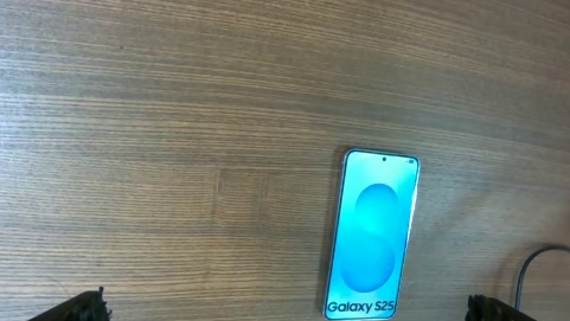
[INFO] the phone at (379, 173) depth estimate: 31.8 cm
